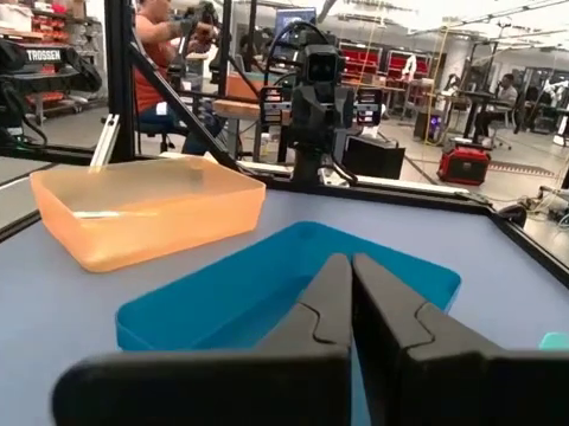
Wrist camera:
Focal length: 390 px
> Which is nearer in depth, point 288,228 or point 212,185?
The nearer one is point 288,228.
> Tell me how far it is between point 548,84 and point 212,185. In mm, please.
Approximately 5058 mm.
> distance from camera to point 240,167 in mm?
Close to 786 mm.
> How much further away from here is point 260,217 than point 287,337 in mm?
Looks like 568 mm.
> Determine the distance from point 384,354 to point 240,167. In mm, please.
Around 733 mm.
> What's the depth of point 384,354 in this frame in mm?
I'd say 70 mm.
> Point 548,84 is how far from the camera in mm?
4270 mm from the camera.
